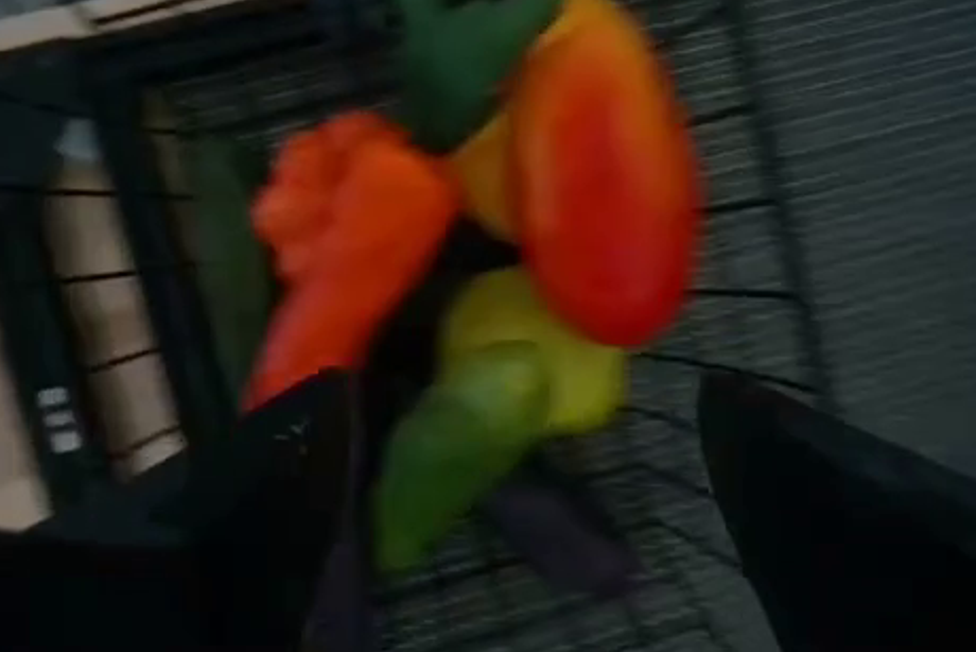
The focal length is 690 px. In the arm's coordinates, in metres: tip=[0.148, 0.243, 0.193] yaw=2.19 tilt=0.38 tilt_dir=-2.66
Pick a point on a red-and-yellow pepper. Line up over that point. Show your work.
Red-and-yellow pepper: at (610, 175)
Spot straight below the gripper: (489, 353)
Offset right in the image ≈ 0.034 m
Offset up in the image ≈ 0.054 m
Image right, in the arm's axes = (cos(yaw), sin(yaw)) = (cos(2.19), sin(2.19)) = (-0.580, 0.814)
Image up, in the arm's axes = (-sin(yaw), cos(yaw)) = (-0.814, -0.580)
Move = offset right × image right + offset up × image up = 0.034 × (-0.580, 0.814) + 0.054 × (-0.814, -0.580) = (-0.064, -0.004) m
Target = tip + move = (0.148, 0.243) + (-0.064, -0.004) = (0.084, 0.239) m
Distance to move = √((-0.064)² + (-0.004)²) = 0.064 m
Lined up before moving (within 0.02 m)? 0.064 ≥ 0.02, so no
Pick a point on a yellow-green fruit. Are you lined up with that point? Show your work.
Yellow-green fruit: at (567, 357)
Spot straight below the gripper: (489, 353)
Offset right in the image ≈ 0.029 m
Offset up in the image ≈ -0.002 m
Image right, in the arm's axes = (cos(yaw), sin(yaw)) = (cos(2.19), sin(2.19)) = (-0.580, 0.814)
Image up, in the arm's axes = (-sin(yaw), cos(yaw)) = (-0.814, -0.580)
Move = offset right × image right + offset up × image up = 0.029 × (-0.580, 0.814) + (-0.002) × (-0.814, -0.580) = (-0.015, 0.025) m
Target = tip + move = (0.148, 0.243) + (-0.015, 0.025) = (0.133, 0.268) m
Distance to move = √((-0.015)² + 0.025²) = 0.029 m
Lined up (within 0.02 m)? 0.029 ≥ 0.02, so no
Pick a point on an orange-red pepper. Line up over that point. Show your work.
Orange-red pepper: at (332, 262)
Spot straight below the gripper: (489, 353)
Offset right in the image ≈ -0.051 m
Offset up in the image ≈ 0.030 m
Image right, in the arm's axes = (cos(yaw), sin(yaw)) = (cos(2.19), sin(2.19)) = (-0.580, 0.814)
Image up, in the arm's axes = (-sin(yaw), cos(yaw)) = (-0.814, -0.580)
Move = offset right × image right + offset up × image up = -0.051 × (-0.580, 0.814) + 0.030 × (-0.814, -0.580) = (0.005, -0.059) m
Target = tip + move = (0.148, 0.243) + (0.005, -0.059) = (0.153, 0.184) m
Distance to move = √(0.005² + (-0.059)²) = 0.059 m
Lined up before moving (within 0.02 m)? 0.059 ≥ 0.02, so no
